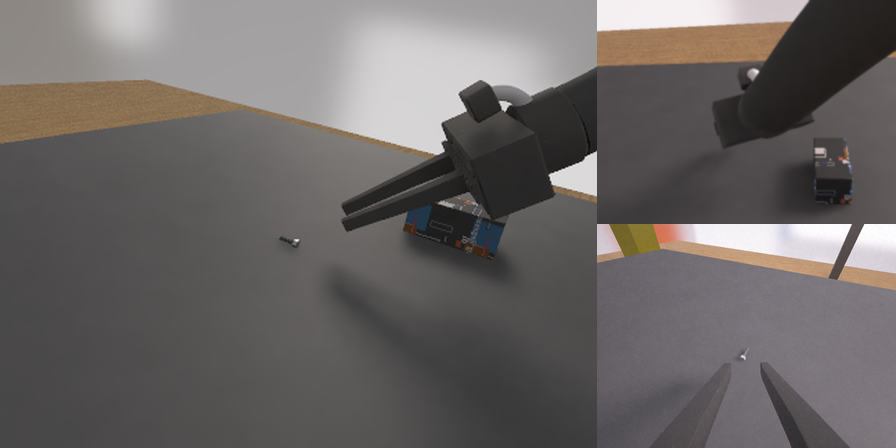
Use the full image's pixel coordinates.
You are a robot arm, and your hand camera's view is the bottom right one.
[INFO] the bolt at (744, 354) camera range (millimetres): 205
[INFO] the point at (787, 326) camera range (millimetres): 270
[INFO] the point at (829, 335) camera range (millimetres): 255
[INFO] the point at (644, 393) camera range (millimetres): 162
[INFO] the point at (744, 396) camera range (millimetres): 165
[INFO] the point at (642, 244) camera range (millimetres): 1291
